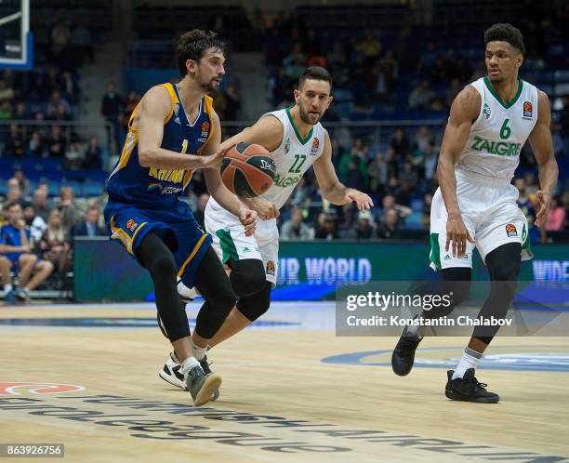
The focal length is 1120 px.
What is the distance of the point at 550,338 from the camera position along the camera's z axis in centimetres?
1250

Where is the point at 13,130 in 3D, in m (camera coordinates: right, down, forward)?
(-5.99, -2.23, 24.86)

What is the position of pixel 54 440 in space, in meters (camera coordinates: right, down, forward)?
(-1.03, 0.94, 5.05)

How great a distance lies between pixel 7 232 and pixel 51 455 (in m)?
14.1

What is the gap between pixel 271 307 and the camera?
1731 cm

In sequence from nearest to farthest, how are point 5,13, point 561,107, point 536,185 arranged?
point 5,13
point 536,185
point 561,107

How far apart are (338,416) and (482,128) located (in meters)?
2.26

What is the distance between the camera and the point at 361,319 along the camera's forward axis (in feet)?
47.1

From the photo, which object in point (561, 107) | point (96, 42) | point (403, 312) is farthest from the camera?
point (96, 42)

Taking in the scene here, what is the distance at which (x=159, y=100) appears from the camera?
21.8 ft

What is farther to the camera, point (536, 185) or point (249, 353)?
point (536, 185)

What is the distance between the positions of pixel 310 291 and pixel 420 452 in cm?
1377

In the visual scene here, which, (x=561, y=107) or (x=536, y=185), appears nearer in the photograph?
(x=536, y=185)

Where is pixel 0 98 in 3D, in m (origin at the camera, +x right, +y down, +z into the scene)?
(-6.63, -3.12, 26.27)

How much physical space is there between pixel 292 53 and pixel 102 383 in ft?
68.4

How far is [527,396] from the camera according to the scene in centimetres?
711

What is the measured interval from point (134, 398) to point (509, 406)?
2.23 m

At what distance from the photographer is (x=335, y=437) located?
528 cm

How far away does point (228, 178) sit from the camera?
23.2 feet

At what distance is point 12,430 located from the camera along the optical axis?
527cm

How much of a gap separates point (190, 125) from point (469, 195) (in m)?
1.92

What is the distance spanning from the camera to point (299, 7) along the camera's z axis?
100 ft

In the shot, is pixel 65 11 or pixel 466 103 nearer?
pixel 466 103
